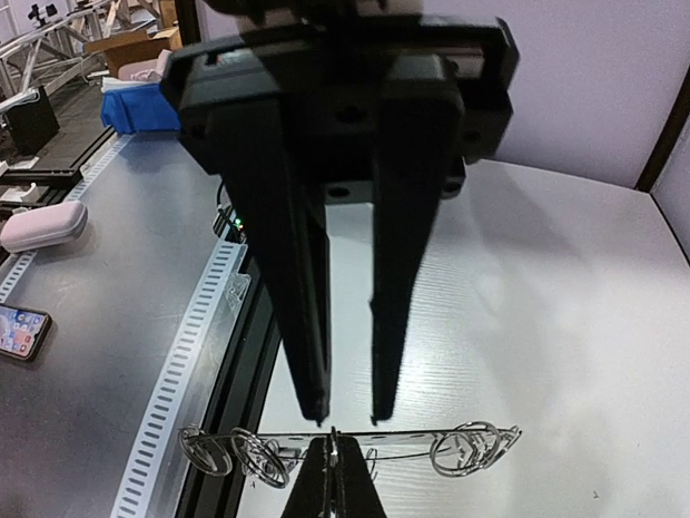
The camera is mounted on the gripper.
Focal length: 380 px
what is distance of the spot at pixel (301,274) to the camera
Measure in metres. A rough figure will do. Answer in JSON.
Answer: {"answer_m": 0.08}
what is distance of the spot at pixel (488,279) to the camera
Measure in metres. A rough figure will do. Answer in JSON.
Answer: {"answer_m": 0.49}
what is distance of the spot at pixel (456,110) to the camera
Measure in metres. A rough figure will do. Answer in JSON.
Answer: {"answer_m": 0.07}
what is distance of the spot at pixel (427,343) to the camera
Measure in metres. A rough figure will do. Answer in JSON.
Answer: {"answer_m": 0.43}
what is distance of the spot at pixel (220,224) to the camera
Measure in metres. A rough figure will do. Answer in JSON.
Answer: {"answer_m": 0.55}
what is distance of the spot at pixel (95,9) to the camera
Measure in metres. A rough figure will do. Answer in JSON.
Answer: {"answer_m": 2.88}
